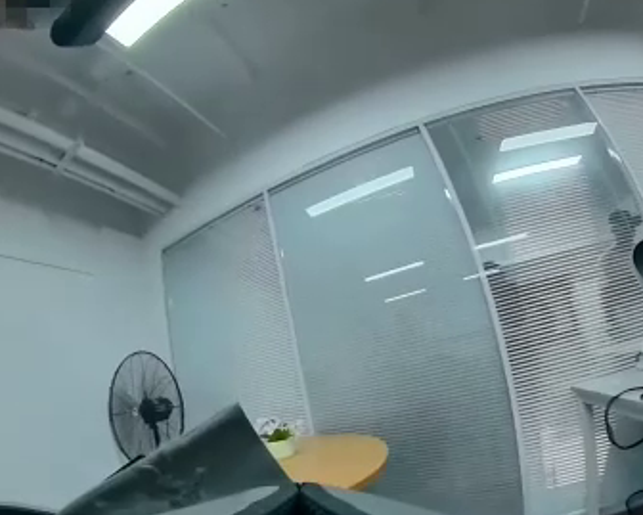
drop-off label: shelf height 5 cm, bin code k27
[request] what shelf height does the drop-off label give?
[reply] the label gives a shelf height of 5 cm.
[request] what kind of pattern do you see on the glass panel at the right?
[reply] it has lots of thin horizontal stripes, like blinds.
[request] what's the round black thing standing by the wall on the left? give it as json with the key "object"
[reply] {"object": "fan"}
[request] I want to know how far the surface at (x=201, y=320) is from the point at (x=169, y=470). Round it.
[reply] around 6 feet
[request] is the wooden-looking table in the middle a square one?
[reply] no, the tabletop is rounded, not square.
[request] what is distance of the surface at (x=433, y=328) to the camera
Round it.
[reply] around 5 feet
